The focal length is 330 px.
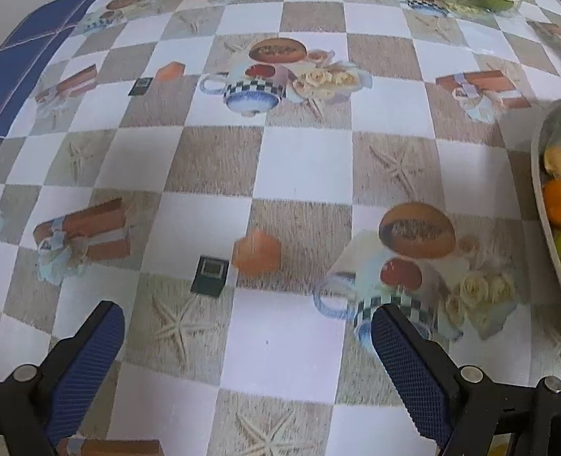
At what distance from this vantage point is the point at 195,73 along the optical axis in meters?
0.27

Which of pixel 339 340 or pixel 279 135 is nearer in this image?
pixel 339 340

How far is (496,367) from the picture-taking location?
0.16 metres

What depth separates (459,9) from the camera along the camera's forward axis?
0.937 ft

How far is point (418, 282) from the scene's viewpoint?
7.27 inches

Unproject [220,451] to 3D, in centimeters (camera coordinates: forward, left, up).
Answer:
(15.5, 3.0, -12.9)

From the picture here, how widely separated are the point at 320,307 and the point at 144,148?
180 millimetres

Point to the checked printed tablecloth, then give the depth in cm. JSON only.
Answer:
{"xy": [292, 165], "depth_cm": 22.4}

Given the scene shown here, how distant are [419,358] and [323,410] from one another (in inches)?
4.09

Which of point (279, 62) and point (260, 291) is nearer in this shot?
point (260, 291)

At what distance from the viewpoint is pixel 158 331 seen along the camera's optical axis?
18.6 cm

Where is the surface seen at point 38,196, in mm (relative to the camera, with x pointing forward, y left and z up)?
(235, 214, 26)

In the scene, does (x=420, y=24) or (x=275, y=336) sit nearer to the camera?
(x=275, y=336)

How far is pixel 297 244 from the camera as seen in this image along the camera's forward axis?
20.1cm

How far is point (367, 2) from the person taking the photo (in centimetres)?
29.2

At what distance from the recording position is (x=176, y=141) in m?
0.24

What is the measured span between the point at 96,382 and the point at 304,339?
0.12 meters

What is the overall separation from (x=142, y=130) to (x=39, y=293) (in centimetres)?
15.9
